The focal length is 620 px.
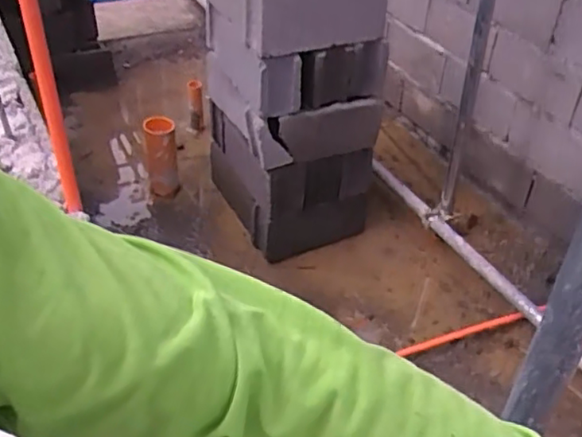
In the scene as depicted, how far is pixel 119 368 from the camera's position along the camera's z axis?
0.267 metres

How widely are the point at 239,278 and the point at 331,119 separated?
4.959 feet

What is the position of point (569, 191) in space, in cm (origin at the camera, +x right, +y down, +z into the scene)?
(92.4, -8.9, 200.6)

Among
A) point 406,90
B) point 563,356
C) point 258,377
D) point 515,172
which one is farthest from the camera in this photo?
point 406,90

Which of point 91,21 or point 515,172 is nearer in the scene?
point 515,172

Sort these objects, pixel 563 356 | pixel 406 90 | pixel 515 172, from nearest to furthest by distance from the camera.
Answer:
pixel 563 356
pixel 515 172
pixel 406 90

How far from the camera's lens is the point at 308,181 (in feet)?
6.305

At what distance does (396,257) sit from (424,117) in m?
0.765

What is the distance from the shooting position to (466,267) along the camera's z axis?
2.034 metres

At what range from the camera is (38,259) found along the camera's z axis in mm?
262

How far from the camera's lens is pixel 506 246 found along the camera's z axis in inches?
88.91

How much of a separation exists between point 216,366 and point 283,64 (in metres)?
1.441

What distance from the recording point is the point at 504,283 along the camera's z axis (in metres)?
1.892

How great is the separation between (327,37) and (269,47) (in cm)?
17.6

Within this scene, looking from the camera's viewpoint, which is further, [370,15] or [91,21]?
[91,21]

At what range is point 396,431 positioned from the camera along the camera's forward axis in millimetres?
301

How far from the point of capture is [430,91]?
2.431 metres

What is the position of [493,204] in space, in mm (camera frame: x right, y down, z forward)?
(775, -55, 2339)

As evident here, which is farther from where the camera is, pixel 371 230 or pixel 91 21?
pixel 91 21

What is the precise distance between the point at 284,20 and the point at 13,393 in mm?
1414

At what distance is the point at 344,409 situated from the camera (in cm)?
30.2

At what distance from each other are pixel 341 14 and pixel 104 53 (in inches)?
55.63

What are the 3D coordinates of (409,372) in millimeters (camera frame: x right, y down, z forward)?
(59, 77, 313)
